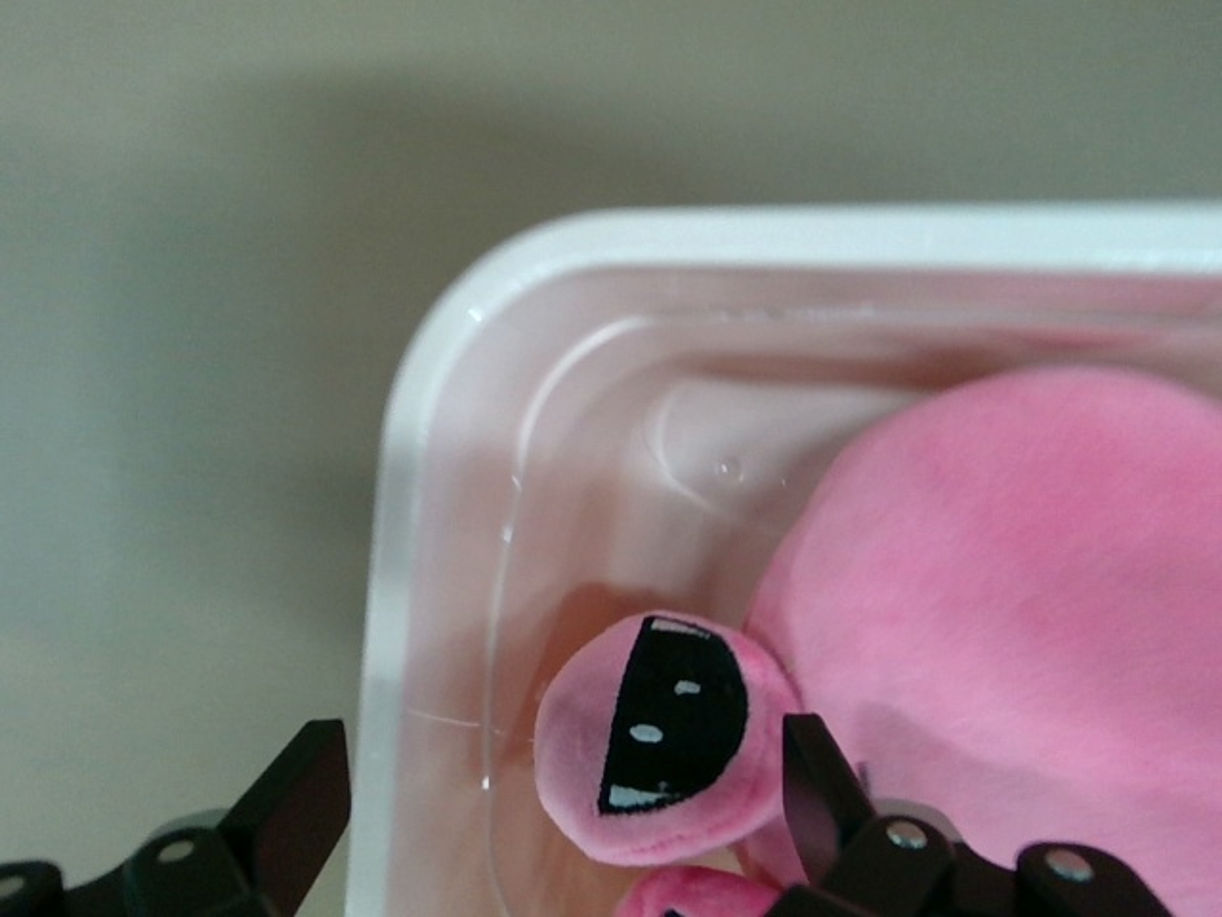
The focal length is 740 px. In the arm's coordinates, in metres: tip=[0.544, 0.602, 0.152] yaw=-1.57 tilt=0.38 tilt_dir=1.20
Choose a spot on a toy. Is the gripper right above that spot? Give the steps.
Toy: at (1032, 610)
Spot straight below the gripper: (608, 697)
Error right in the image ~ 0.101 m
Error up in the image ~ 0.022 m
Image right, in the arm's axes = (cos(yaw), sin(yaw)) = (cos(-1.57), sin(-1.57)) = (0.001, -1.000)
Image up, in the arm's axes = (-sin(yaw), cos(yaw)) = (1.000, 0.001)
Move = error right * image right + error up * image up = 0.101 * (0.001, -1.000) + 0.022 * (1.000, 0.001) = (0.022, -0.101) m
Target = tip + move = (0.544, 0.602) + (0.022, -0.101) = (0.566, 0.501) m
Distance to move = sqrt(0.022**2 + (-0.101)**2) = 0.103 m
Lined up (within 0.02 m)? 0.103 >= 0.02, so no
